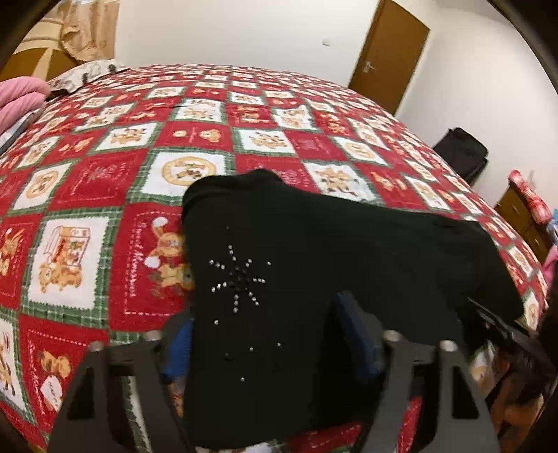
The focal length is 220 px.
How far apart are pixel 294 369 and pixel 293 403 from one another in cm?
1.7

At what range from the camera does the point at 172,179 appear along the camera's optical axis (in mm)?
170

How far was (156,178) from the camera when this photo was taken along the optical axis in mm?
167

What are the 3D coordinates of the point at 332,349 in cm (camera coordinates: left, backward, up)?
(-2.9, -9.3, -5.5)

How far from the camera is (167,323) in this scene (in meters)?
0.08

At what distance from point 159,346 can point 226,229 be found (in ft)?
0.24

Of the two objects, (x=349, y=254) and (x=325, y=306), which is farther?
(x=349, y=254)

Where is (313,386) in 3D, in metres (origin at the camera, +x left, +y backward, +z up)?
(-0.019, -0.081, -0.070)

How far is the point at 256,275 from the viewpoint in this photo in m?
0.11

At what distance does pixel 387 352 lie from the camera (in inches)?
2.44

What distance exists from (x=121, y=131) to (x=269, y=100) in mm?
359

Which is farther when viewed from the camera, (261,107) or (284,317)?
(261,107)

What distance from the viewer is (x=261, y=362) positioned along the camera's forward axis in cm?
8.4

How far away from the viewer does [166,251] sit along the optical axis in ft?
0.42

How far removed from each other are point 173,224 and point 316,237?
3.90 inches

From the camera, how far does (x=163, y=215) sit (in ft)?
0.47

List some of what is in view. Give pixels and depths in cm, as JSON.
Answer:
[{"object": "quilt", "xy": [105, 195], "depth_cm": 14.0}]

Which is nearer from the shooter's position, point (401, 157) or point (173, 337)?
point (173, 337)
